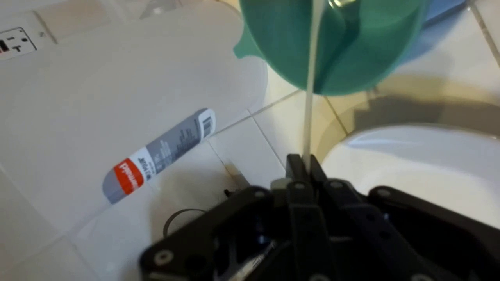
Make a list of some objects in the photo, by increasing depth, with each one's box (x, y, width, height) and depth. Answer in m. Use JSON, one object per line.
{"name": "white plate", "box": [322, 125, 178, 103], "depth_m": 0.178}
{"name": "white cutting board", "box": [0, 1, 267, 230], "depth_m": 0.185}

